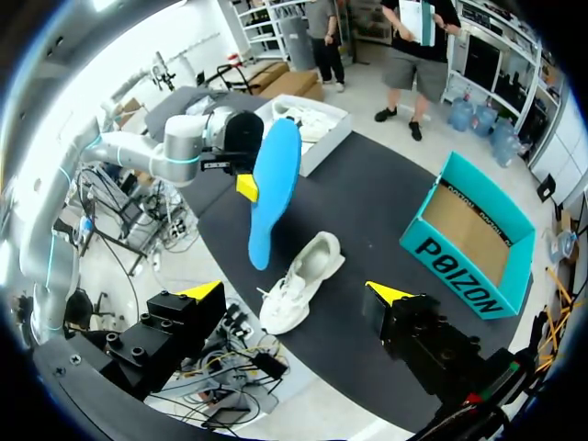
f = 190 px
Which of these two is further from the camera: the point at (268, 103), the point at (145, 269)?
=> the point at (145, 269)
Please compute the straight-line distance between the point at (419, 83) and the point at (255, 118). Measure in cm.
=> 175.4 centimetres
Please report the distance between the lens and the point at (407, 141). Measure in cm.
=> 162.2 centimetres
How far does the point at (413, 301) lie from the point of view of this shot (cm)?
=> 7.4 centimetres
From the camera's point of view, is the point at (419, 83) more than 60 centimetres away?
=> yes
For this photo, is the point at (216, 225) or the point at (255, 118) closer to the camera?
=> the point at (255, 118)
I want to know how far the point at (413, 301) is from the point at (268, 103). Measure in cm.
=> 90.7 centimetres
